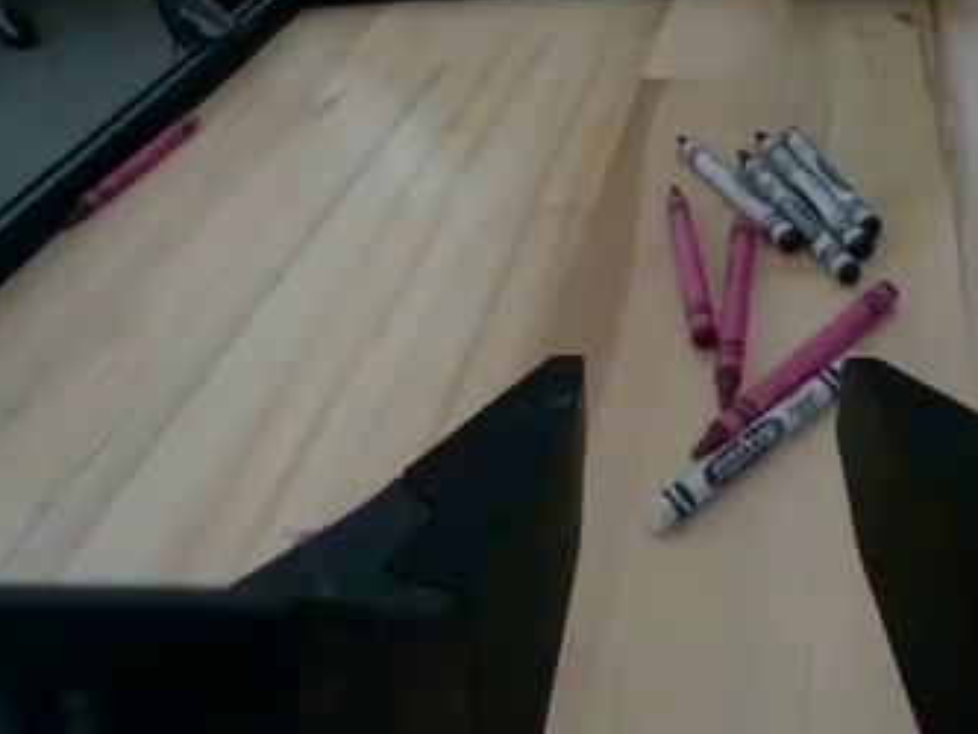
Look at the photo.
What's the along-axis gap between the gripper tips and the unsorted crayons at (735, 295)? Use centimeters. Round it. 20 cm.
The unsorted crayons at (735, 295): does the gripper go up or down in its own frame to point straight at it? Down.
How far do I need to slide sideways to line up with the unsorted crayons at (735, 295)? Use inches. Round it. Right 1 in.
